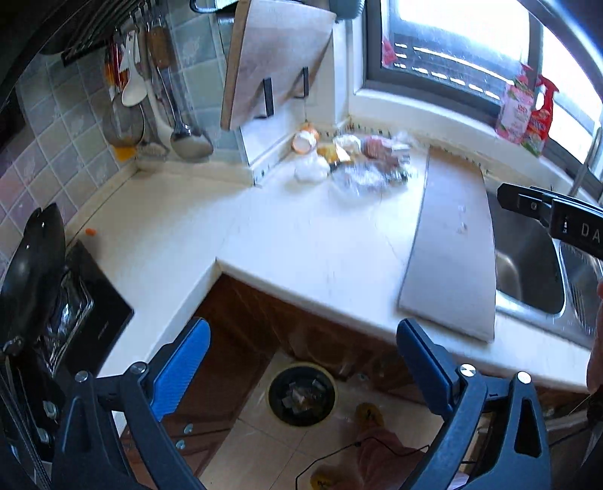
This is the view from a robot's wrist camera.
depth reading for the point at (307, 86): 42.0 cm
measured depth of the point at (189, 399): 41.4 cm
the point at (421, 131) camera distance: 52.7 cm
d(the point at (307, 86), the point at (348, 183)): 25.4 cm
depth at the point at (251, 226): 39.1 cm
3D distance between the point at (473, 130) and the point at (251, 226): 63.3 cm
